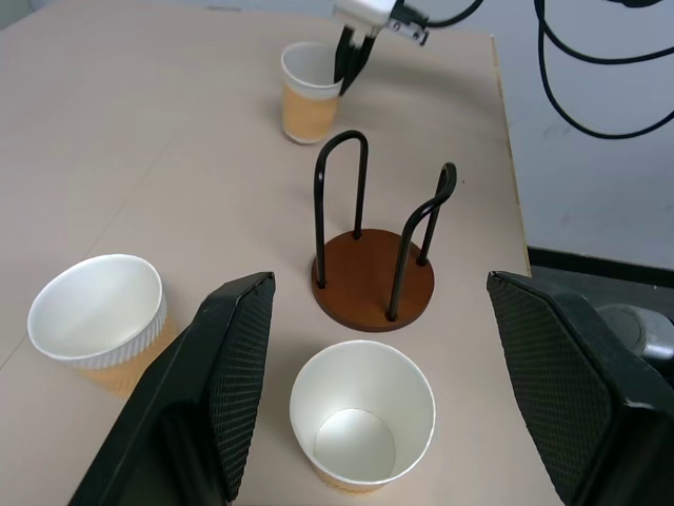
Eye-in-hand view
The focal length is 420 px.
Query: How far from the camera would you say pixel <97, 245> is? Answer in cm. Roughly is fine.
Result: About 38 cm.
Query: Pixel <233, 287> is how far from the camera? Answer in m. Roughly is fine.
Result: Pixel <233, 287> sits about 0.09 m away.
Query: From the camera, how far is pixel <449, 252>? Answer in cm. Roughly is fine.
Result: Around 38 cm.
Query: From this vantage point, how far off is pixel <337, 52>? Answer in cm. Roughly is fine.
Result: 40 cm.
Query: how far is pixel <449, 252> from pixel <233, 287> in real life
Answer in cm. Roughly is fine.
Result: I'd say 32 cm.
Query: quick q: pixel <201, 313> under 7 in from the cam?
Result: Yes
